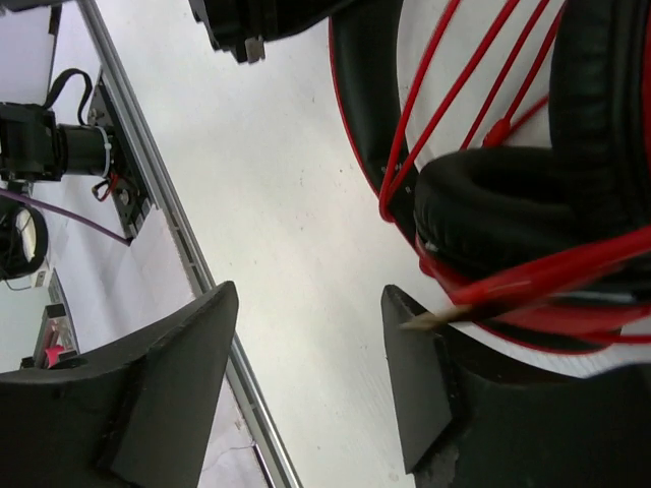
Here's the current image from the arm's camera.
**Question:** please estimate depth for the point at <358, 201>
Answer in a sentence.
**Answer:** From where the picture was taken, the point at <358, 201> is about 25.5 cm away.

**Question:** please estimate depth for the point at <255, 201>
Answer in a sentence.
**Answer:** From where the picture was taken, the point at <255, 201> is about 32.9 cm away.

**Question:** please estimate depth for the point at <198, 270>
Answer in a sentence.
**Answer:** From where the picture was taken, the point at <198, 270> is about 40.9 cm away.

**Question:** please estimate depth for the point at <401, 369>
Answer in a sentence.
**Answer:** From where the picture was taken, the point at <401, 369> is about 11.9 cm away.

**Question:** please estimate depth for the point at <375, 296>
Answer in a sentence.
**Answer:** From where the picture was taken, the point at <375, 296> is about 25.2 cm away.

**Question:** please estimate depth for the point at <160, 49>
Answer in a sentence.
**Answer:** From where the picture was taken, the point at <160, 49> is about 41.9 cm away.

